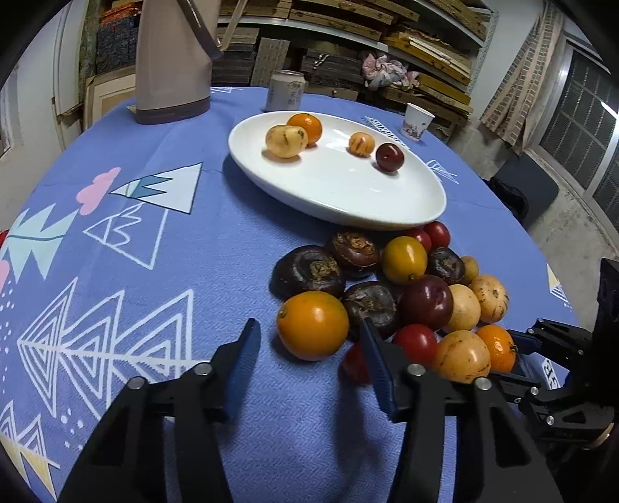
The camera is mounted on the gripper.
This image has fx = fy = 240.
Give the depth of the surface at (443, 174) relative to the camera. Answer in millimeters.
Around 388 millimeters

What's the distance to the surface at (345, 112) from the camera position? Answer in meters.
Around 0.490 meters

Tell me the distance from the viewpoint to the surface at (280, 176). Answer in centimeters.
Around 22.9 centimeters

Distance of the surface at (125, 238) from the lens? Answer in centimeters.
Around 15.1 centimeters

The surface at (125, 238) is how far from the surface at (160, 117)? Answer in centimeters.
Around 29.7 centimeters

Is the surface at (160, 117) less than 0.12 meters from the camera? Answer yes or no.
No

